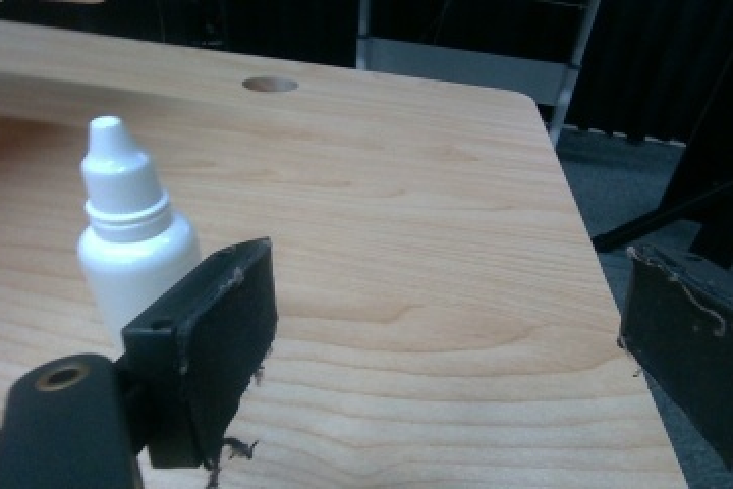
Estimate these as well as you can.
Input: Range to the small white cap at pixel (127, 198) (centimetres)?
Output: Estimated at 11.4 cm.
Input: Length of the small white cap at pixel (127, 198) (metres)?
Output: I'd guess 0.031 m.
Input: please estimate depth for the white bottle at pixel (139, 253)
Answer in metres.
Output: The depth is 0.119 m.
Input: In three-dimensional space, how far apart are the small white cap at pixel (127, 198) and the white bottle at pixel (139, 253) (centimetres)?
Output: About 1.5 cm.
